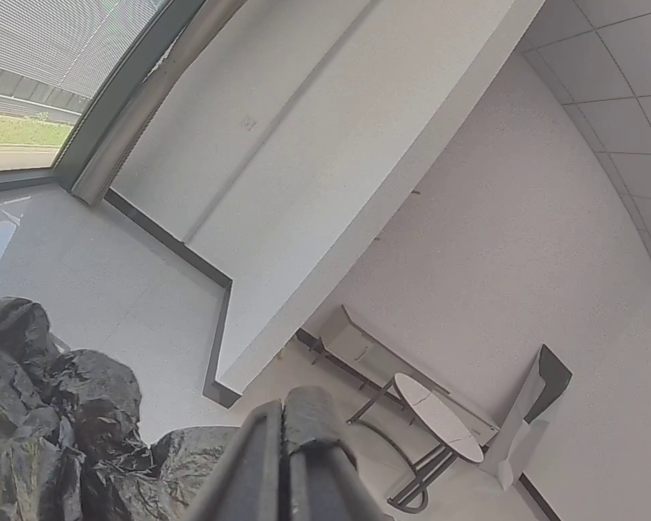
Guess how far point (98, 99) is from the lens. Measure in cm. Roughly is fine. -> 166 cm
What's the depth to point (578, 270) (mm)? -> 3090 mm
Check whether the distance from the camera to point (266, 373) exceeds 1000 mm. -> yes
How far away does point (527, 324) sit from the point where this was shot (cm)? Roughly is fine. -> 309 cm
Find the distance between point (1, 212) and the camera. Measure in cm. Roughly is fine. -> 113 cm
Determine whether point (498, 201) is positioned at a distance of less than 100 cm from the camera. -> no
